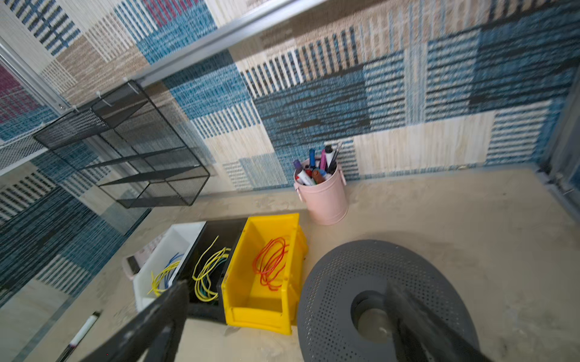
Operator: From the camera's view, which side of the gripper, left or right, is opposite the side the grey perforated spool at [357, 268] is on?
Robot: left
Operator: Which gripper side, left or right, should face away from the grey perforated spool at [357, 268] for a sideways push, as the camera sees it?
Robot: left
